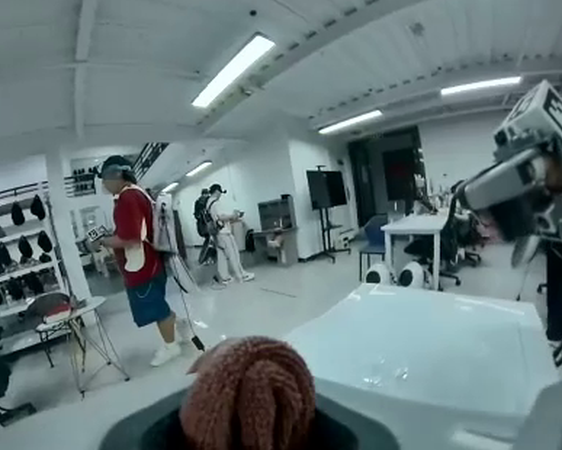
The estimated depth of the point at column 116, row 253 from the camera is 1.20 m.
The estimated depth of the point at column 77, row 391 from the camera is 0.92 m.
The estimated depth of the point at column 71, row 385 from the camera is 0.96 m.
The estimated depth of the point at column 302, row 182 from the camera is 4.35 m.
